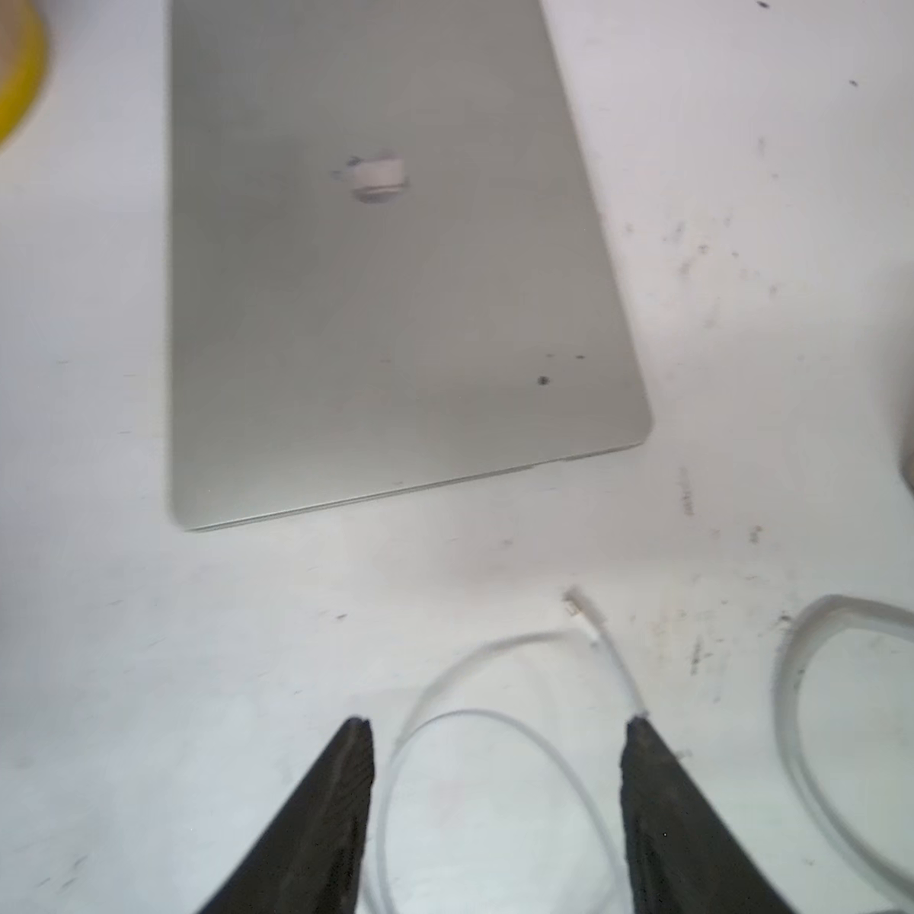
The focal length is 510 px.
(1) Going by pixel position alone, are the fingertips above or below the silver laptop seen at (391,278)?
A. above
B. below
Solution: B
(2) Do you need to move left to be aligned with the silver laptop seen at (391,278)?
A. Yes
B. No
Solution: A
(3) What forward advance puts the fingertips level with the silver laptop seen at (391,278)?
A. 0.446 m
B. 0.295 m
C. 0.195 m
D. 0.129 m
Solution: C
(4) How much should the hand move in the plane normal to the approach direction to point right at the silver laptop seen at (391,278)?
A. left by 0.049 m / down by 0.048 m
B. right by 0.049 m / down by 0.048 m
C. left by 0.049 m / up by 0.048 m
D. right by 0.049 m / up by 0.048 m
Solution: C
